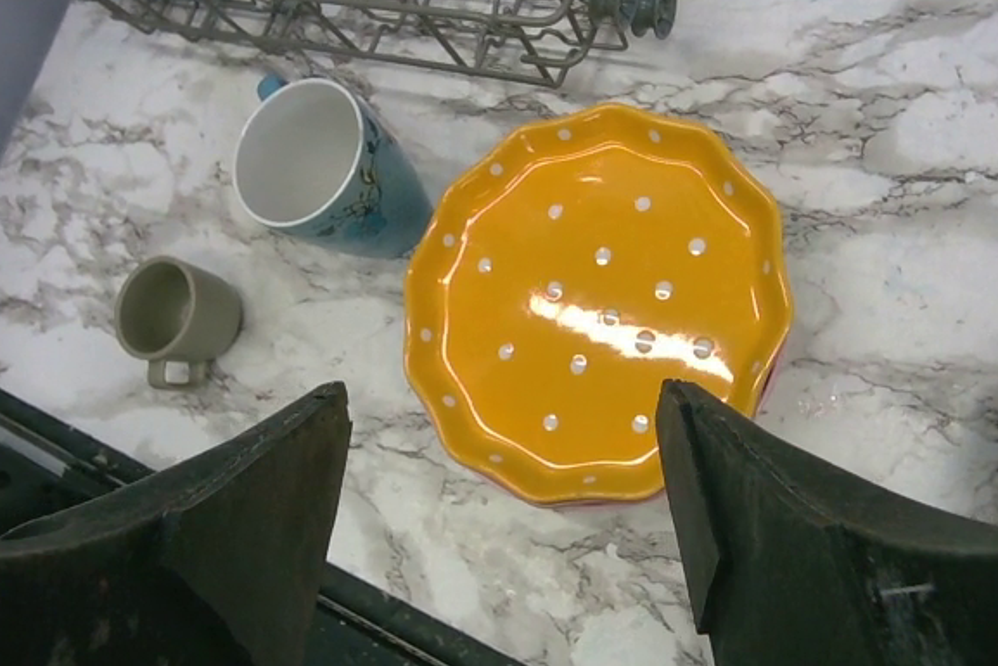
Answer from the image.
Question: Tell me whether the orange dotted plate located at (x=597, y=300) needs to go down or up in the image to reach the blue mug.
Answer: up

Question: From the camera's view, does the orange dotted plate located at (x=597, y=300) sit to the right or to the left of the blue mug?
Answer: right

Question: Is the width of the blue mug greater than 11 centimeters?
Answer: no

